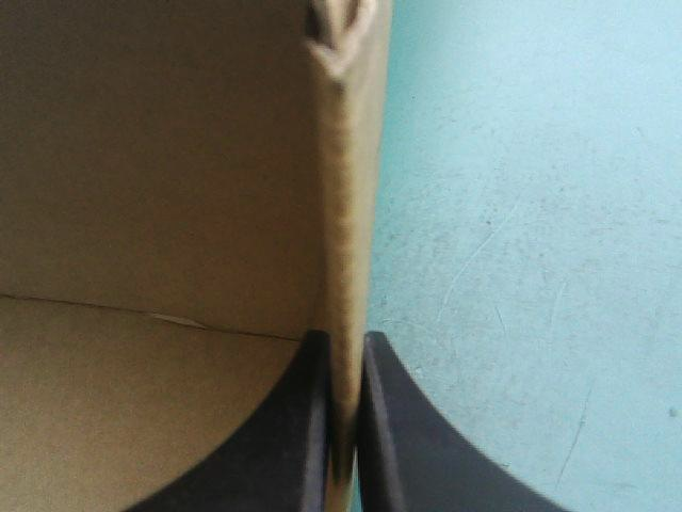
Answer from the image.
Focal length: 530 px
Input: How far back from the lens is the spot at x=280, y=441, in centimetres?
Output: 7.6 centimetres
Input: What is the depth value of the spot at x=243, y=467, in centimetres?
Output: 6.8 centimetres
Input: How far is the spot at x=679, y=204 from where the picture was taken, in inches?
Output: 11.1 inches
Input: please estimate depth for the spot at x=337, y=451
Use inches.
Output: 3.9 inches
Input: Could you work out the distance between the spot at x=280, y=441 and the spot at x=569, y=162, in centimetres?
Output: 27.7 centimetres
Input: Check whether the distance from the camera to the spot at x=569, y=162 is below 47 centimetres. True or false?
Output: True
